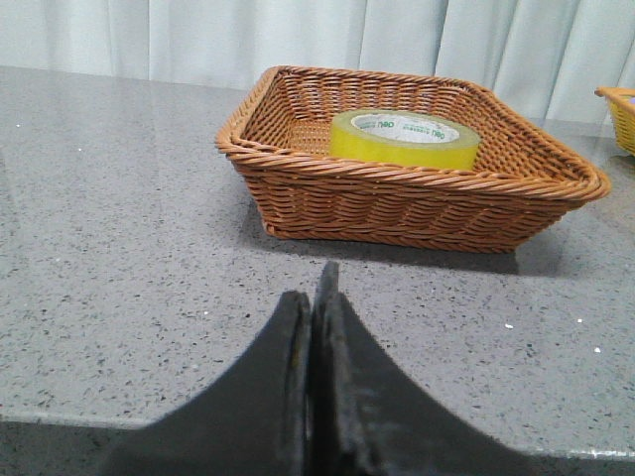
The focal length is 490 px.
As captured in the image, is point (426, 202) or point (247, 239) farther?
point (247, 239)

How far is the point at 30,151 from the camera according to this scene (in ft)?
1.426

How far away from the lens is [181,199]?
0.369 m

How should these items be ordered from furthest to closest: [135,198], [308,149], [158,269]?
[308,149]
[135,198]
[158,269]

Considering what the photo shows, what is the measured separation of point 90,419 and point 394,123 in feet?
1.017

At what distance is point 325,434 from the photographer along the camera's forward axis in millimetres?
81

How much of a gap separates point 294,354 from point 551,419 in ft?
0.544

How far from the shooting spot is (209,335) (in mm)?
233

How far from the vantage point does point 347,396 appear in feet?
0.237

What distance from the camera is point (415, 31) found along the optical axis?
2.347ft

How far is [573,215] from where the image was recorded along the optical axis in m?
0.413

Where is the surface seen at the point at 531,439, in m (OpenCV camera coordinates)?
(0.085, 0.089, 0.195)

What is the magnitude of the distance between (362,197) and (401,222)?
0.035m

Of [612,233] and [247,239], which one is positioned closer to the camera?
[247,239]

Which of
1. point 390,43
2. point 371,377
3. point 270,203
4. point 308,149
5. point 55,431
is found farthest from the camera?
point 390,43

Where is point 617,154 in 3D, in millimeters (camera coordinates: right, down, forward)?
(372, -77, 610)

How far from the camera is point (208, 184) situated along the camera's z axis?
0.400 m

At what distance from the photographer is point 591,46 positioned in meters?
0.725

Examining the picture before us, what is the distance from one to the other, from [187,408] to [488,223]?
0.878 feet

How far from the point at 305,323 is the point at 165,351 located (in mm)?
135

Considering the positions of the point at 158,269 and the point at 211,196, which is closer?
the point at 158,269

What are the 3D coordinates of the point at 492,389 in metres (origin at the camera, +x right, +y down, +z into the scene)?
(0.078, 0.077, 0.219)

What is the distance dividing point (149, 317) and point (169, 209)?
0.126 m
